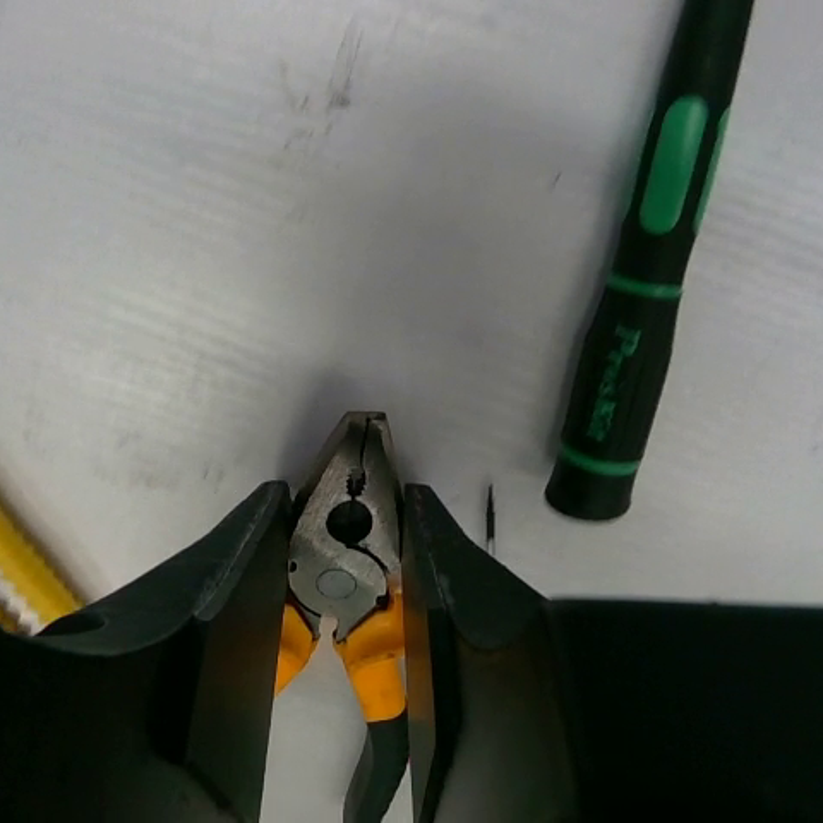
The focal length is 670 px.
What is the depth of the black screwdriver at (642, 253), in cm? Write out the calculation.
True span ≈ 1.2 cm
Edge pixels: (618, 247), (686, 264)
Span in the image = √((686 − 618)² + (264 − 247)²) = 70 px
Depth = focal length × true span ÷ span in the image = 670 × 1.2 ÷ 70 = 11.5 cm
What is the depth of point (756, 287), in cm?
12.9
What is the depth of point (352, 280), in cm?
13.0
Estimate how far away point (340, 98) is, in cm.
11.5
